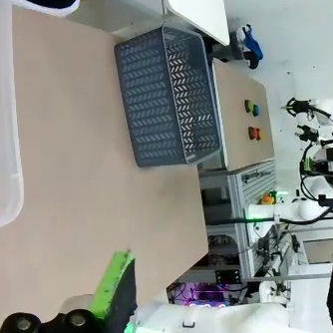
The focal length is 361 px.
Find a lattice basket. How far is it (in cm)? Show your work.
Pixel: (165, 94)
Endpoints: (157, 28), (180, 164)
Apparent span = √((180 − 157)² + (164 − 28)²) = 138 px
Physical span ≈ 28.4 cm
Distance from the camera = focal length × physical span / apparent span = 361 × 28.4 / 138 = 74.3 cm
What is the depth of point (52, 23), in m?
0.570
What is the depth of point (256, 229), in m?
2.116
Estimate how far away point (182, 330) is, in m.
0.864
